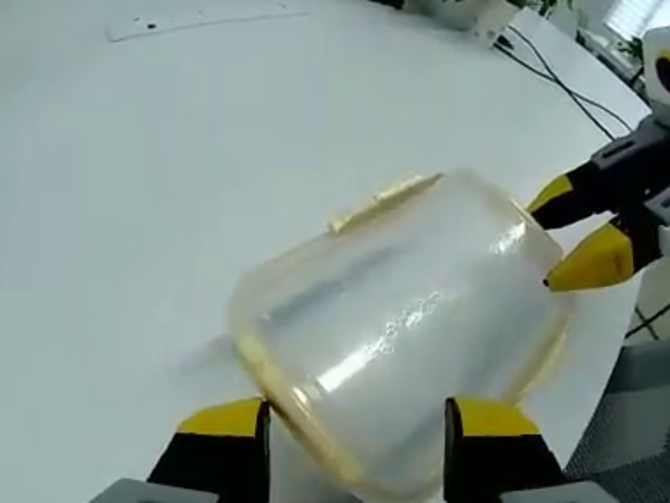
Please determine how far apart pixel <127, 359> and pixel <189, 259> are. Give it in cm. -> Roughly 7.0 centimetres in a straight line.
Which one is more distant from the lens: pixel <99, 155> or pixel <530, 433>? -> Pixel <99, 155> is further.
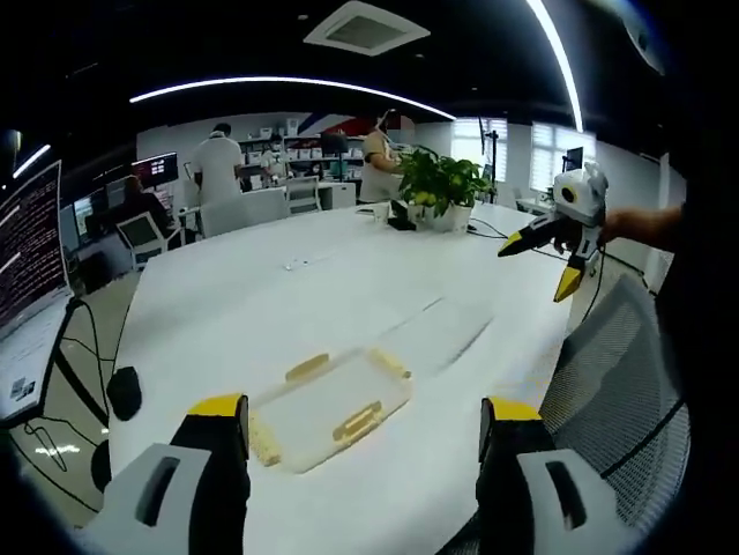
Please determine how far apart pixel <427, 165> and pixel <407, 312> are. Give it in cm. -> Roughly 64.4 centimetres in a straight line.
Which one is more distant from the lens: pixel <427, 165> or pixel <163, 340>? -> Pixel <427, 165> is further.
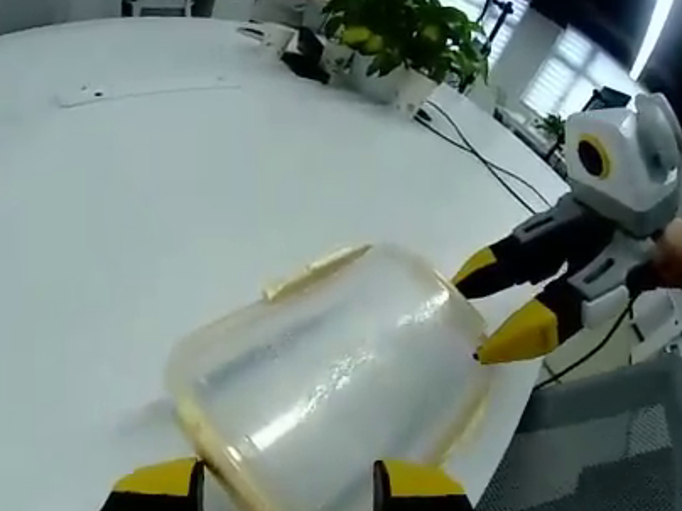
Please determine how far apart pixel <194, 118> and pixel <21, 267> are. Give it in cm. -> Roughly 27.7 centimetres in a straight line.
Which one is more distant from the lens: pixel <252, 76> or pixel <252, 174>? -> Pixel <252, 76> is further.
